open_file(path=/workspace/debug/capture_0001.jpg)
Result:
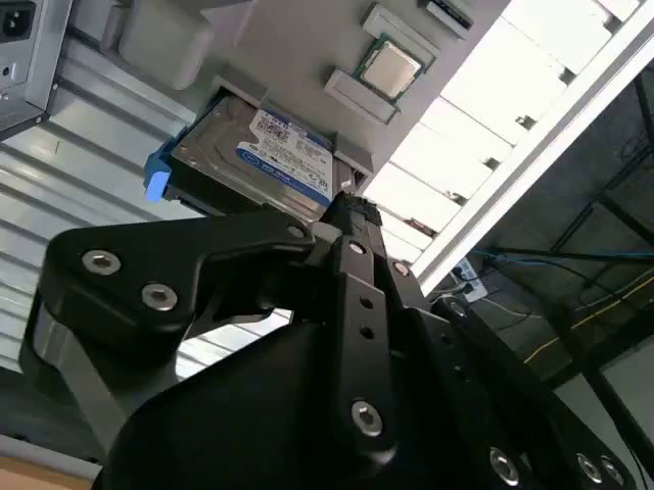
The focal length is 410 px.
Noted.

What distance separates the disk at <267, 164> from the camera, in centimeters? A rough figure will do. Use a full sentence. From the viewpoint of this photo, the disk at <267, 164> is 22 cm away.
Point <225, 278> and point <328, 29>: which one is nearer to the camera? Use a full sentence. Between point <225, 278> and point <328, 29>, the lens is nearest to point <225, 278>.
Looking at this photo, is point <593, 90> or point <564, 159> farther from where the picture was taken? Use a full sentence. As for point <593, 90> and point <564, 159>, the farther away is point <564, 159>.
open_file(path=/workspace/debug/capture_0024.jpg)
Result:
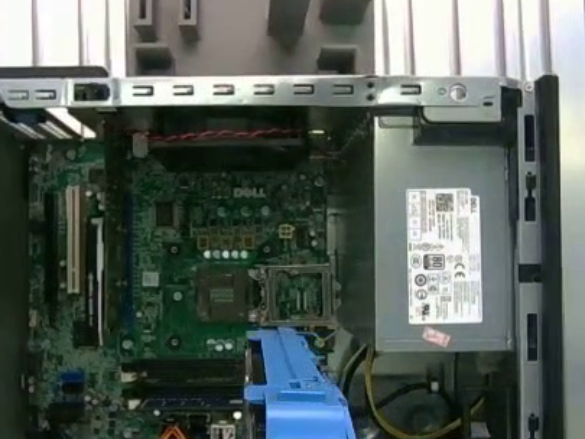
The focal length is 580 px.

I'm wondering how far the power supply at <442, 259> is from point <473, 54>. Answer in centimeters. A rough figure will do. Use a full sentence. A straight line from point <473, 54> to the power supply at <442, 259> would be 25 cm long.
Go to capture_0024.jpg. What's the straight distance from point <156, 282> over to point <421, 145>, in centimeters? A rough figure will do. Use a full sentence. The direct distance between point <156, 282> and point <421, 145> works out to 24 cm.
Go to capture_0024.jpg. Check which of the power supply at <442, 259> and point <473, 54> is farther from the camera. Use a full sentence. Of the power supply at <442, 259> and point <473, 54>, the more distant from the viewpoint is point <473, 54>.
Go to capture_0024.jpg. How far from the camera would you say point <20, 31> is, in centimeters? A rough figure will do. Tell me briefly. The camera is separated from point <20, 31> by 48 cm.
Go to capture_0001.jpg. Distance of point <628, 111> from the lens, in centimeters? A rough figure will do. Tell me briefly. The picture puts point <628, 111> at a depth of 110 cm.
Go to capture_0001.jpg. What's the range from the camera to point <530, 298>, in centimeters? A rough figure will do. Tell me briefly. From the lens, point <530, 298> is about 145 cm away.
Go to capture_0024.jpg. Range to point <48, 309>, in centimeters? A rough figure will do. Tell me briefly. From the lens, point <48, 309> is about 45 cm away.
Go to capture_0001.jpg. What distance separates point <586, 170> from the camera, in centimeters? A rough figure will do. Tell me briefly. The distance between the lens and point <586, 170> is 119 cm.
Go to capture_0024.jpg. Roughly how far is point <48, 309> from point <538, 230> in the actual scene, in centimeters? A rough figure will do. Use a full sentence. Taking depth into account, point <48, 309> and point <538, 230> are 36 cm apart.
